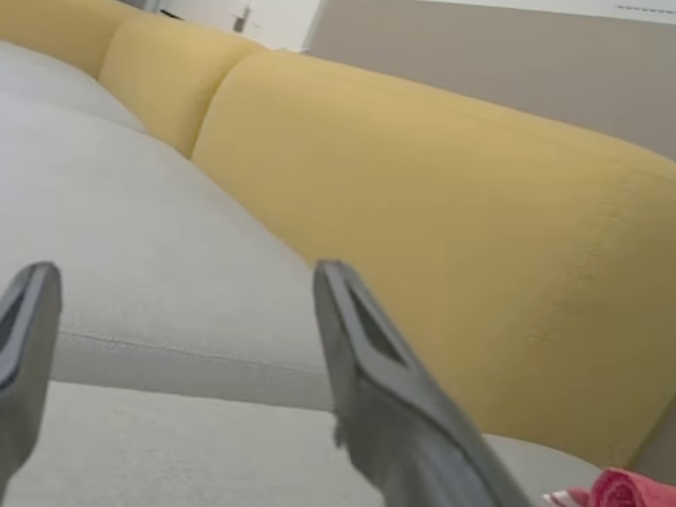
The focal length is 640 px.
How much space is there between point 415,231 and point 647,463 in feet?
1.433

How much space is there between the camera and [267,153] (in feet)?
4.342

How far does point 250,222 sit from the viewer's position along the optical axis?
110.1 centimetres

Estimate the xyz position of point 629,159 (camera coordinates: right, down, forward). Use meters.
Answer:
(0.321, -0.108, 0.813)

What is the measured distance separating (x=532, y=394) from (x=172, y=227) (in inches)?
18.45

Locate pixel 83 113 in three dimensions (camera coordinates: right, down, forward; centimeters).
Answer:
(-61.6, -34.6, 147.3)

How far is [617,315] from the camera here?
80.1 cm

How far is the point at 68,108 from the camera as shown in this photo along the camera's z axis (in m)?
1.464

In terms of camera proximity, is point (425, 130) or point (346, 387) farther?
point (425, 130)

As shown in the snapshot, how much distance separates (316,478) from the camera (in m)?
0.403

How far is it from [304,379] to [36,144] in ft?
1.938

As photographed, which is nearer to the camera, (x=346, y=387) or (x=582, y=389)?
(x=346, y=387)

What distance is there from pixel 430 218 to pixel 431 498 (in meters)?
0.871

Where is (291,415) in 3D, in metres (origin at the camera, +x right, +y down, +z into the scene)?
(-0.036, 0.122, 0.490)

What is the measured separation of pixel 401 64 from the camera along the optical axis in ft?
5.134

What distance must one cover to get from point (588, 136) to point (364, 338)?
85.5 centimetres

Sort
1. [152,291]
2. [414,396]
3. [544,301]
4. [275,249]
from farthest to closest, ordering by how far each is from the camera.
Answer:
1. [275,249]
2. [544,301]
3. [152,291]
4. [414,396]

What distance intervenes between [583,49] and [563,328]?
61.9cm

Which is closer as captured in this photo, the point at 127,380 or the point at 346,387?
the point at 346,387

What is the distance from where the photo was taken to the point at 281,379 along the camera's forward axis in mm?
651

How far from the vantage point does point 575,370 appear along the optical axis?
809 millimetres

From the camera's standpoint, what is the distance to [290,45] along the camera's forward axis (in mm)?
1992

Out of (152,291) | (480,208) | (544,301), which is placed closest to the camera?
(152,291)
